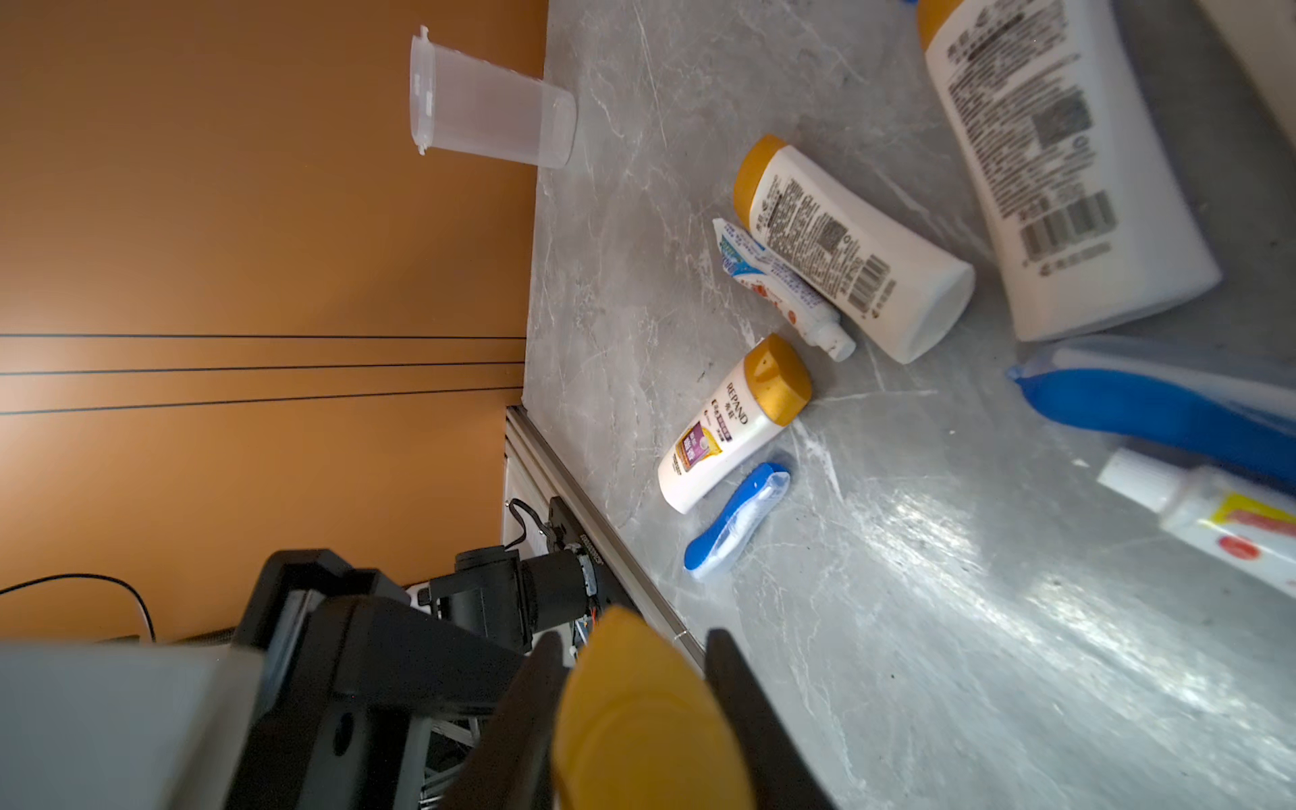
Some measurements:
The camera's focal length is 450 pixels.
What would you say the width of the yellow cap at 776,369 is? Answer in inches. Roughly is fine. Write numbers in words.
Answer: one inch
How far does the camera sit from the yellow cap at 776,369? Answer in inches. Roughly is fine. Write numbers in words.
Answer: nine inches
